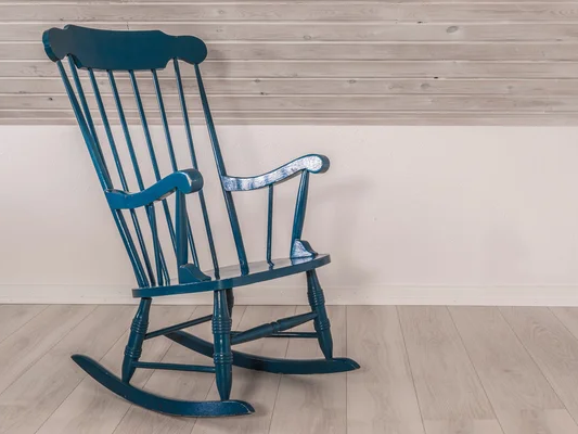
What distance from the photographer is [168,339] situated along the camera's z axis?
2486 mm

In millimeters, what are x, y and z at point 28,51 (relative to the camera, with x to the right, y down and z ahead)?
(-816, -518, 2365)

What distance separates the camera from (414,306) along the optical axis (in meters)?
2.79

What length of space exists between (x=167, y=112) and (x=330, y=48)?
65cm

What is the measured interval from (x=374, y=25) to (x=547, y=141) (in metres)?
0.87

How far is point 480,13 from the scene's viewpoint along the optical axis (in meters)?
2.17

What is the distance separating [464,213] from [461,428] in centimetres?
113

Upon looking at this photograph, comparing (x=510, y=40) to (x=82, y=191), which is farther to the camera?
(x=82, y=191)

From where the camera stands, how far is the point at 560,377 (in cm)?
208

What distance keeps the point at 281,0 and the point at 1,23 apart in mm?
842

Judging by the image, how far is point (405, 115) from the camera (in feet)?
8.68

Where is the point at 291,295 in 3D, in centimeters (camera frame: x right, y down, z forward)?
(1, 30, 286)

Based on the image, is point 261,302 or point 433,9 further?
point 261,302

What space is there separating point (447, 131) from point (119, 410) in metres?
1.50

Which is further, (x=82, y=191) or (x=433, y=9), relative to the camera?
(x=82, y=191)

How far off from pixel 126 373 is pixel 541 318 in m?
1.46

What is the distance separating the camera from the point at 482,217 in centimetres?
275

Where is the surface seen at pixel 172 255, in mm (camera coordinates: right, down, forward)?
(-441, 146, 2860)

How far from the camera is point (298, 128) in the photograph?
2.72 meters

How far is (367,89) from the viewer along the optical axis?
8.16 ft

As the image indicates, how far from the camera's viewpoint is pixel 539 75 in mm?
2402
